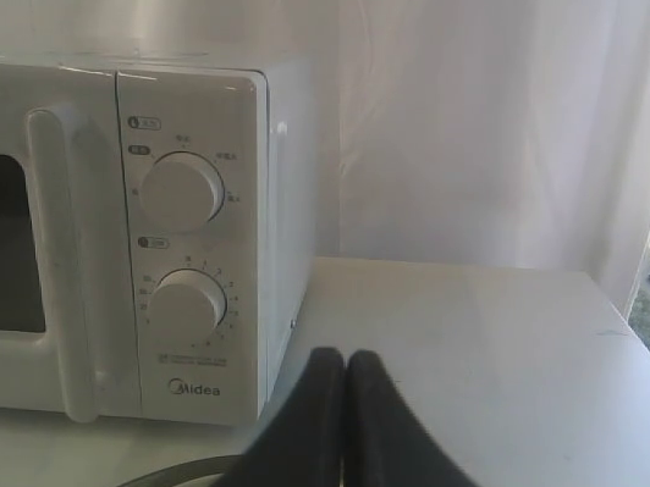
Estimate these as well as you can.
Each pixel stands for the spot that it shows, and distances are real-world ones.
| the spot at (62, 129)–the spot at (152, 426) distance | 20.2 centimeters |
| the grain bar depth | No grain bar in this image |
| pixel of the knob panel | (189, 228) |
